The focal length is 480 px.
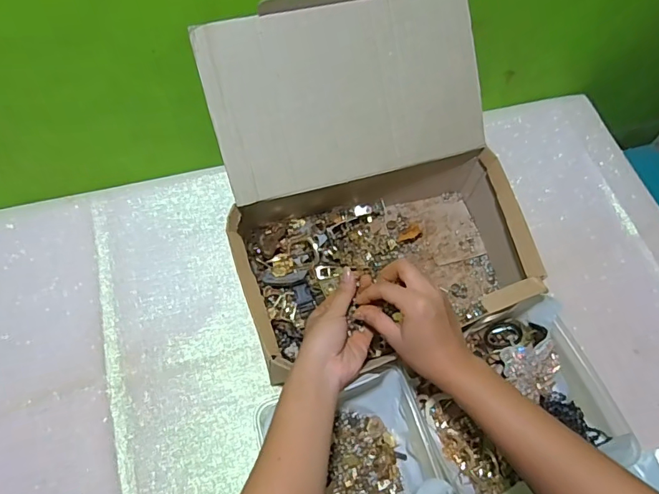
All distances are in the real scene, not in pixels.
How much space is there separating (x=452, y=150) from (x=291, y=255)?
0.781 ft

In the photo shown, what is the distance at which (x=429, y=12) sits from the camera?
54.5cm

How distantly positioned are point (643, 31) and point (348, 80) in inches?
20.52

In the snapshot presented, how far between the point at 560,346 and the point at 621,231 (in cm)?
20.8

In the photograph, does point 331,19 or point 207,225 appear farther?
point 207,225

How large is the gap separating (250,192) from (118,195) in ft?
0.855

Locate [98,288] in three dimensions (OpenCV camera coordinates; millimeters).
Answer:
(-294, 54, 619)

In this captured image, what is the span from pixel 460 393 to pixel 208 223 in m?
0.410

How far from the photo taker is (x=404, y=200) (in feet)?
2.233

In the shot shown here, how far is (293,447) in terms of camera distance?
14.89 inches

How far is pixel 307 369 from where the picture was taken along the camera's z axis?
42.4 centimetres

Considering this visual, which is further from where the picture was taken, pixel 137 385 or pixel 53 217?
pixel 53 217

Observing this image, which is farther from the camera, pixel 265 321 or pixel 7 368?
pixel 7 368

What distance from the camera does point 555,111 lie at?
0.781m

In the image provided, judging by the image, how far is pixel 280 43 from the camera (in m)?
0.538

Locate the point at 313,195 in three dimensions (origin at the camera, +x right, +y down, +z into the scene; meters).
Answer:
(-0.019, -0.062, 0.587)

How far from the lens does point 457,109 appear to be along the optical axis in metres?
0.573

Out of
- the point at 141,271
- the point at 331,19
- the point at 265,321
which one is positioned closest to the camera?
the point at 265,321

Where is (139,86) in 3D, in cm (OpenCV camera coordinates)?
(-22.2, -18.9, 57.8)

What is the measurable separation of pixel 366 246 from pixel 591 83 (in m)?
0.517

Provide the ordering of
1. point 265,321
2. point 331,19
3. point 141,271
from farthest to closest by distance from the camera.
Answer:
point 141,271 > point 331,19 > point 265,321

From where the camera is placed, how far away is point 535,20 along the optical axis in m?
0.647

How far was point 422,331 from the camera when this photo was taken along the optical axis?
1.356ft
